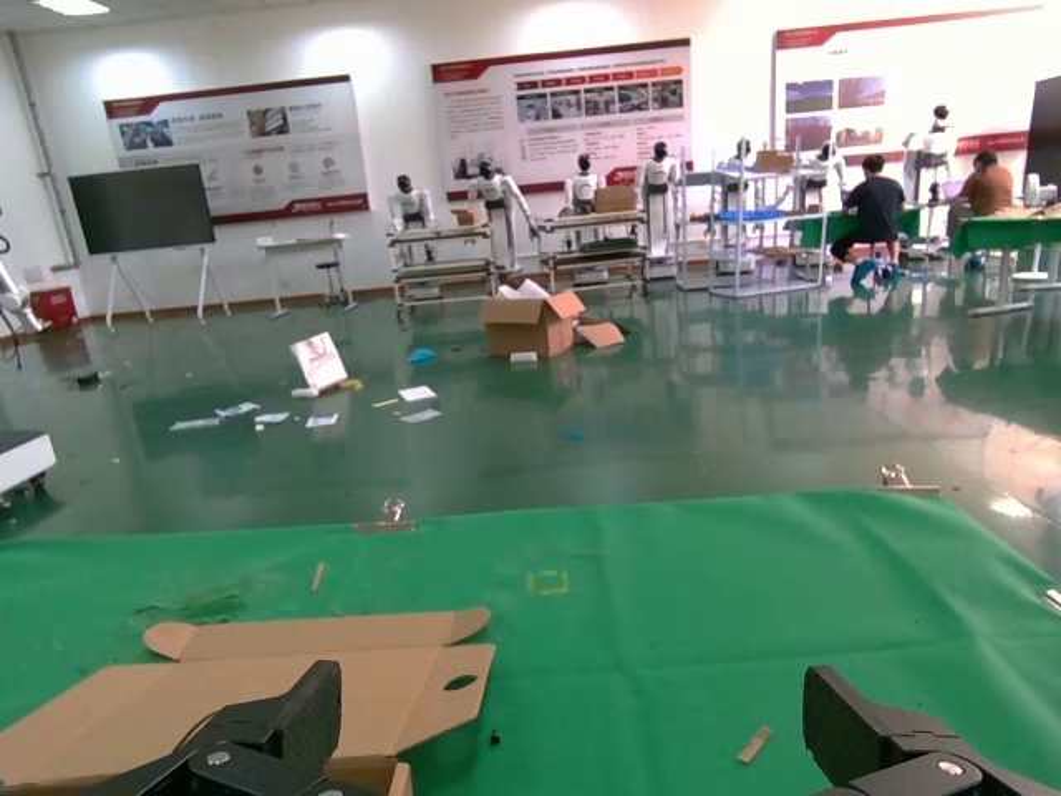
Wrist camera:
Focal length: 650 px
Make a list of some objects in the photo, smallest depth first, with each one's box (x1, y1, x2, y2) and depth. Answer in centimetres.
1. small cardboard scrap: [738, 725, 773, 764]; 42.8 cm
2. open brown cardboard box: [0, 609, 494, 796]; 47.5 cm
3. small cardboard scrap: [290, 332, 348, 391]; 409.1 cm
4. open brown cardboard box: [481, 292, 585, 357]; 433.1 cm
5. white humanoid robot: [904, 104, 957, 202]; 616.8 cm
6. red box: [30, 287, 80, 328]; 666.7 cm
7. black television screen: [70, 164, 216, 254]; 683.7 cm
8. white humanoid robot: [562, 154, 605, 249]; 700.9 cm
9. white humanoid robot: [468, 159, 537, 272]; 703.2 cm
10. white humanoid robot: [635, 141, 678, 277]; 703.3 cm
11. white humanoid robot: [388, 174, 438, 265]; 708.2 cm
12. white desk: [257, 232, 356, 318]; 716.7 cm

